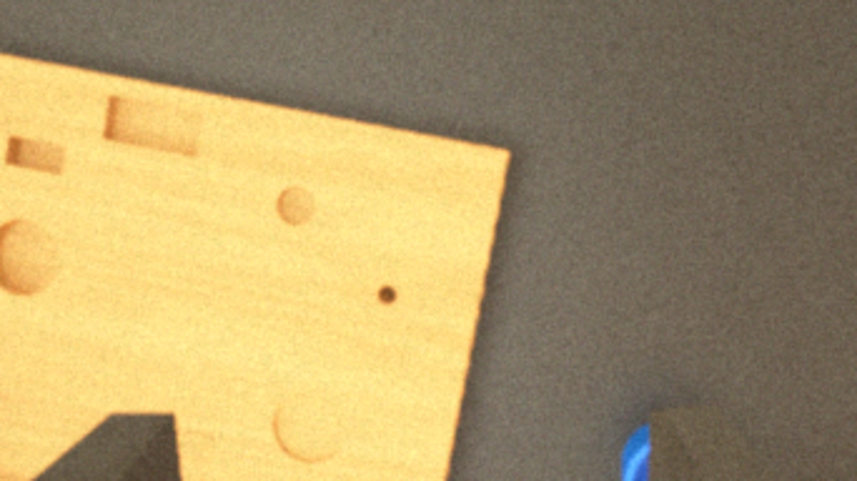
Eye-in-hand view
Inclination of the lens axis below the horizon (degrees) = 81
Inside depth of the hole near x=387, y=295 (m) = 0.01
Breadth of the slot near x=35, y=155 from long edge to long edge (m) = 0.01
